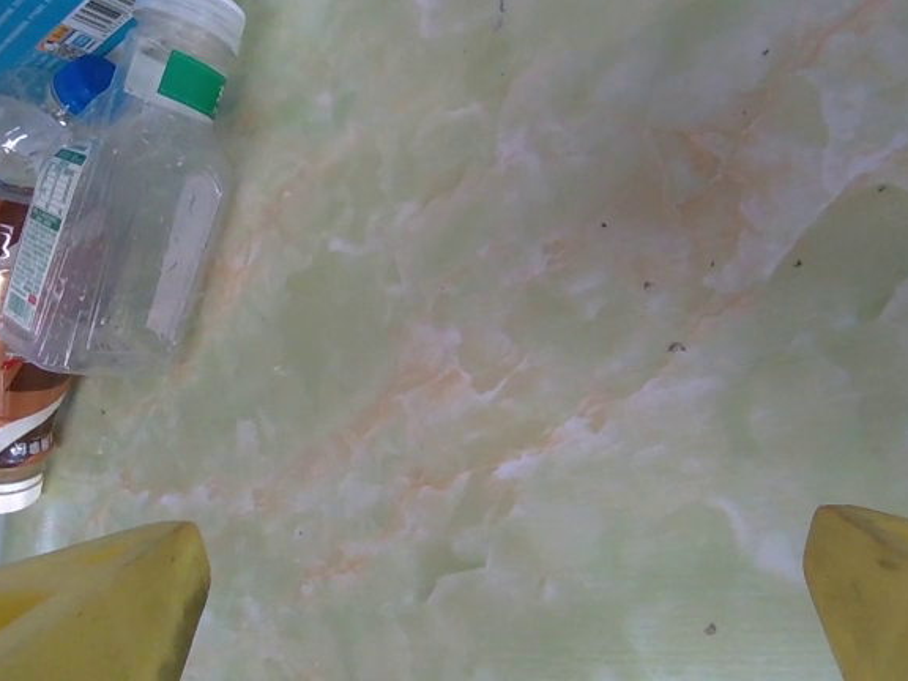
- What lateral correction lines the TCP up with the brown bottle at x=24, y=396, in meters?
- 0.23 meters left
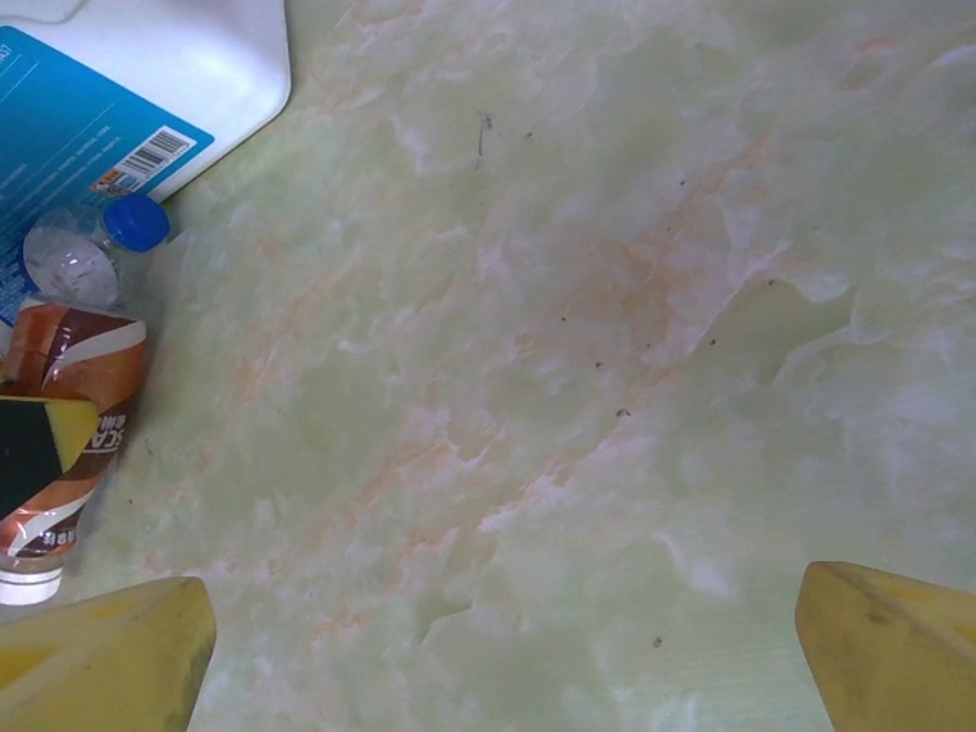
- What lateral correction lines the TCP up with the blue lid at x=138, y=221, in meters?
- 0.20 meters left
